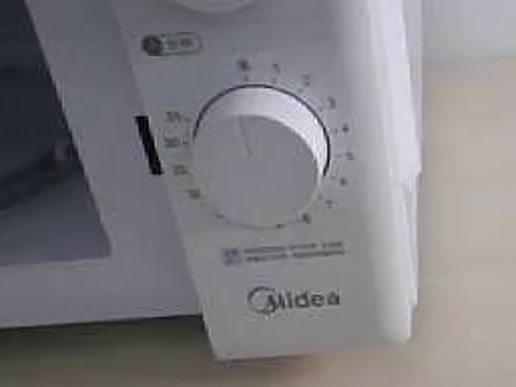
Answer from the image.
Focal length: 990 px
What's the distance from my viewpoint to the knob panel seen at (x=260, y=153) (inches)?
Close to 13 inches.

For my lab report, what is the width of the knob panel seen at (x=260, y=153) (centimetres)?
Something like 4 centimetres.

